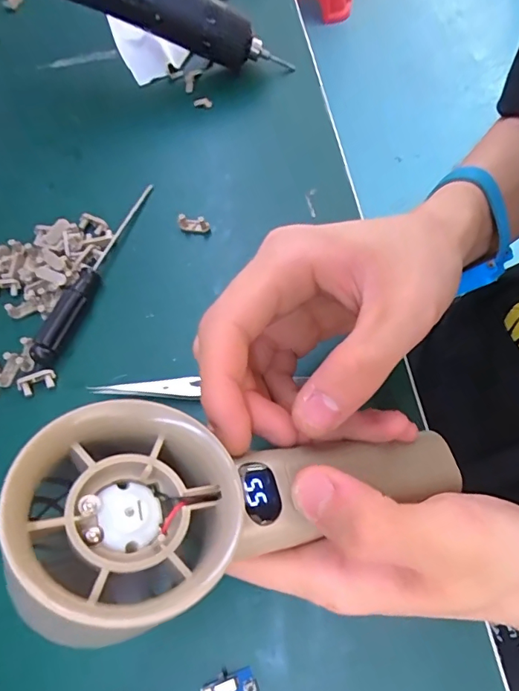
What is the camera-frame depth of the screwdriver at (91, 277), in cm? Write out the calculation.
Edge pixels: (148, 185), (37, 368)
Actual span parallel to the image plane ~ 12.6 cm
Span in pixels = sqrt((148 - 37)**2 + (368 - 185)**2) = 214 px
Focal length ~ 470 px
Depth = focal length * actual span / span in pixels = 470 * 12.6 / 214 = 27.7 cm
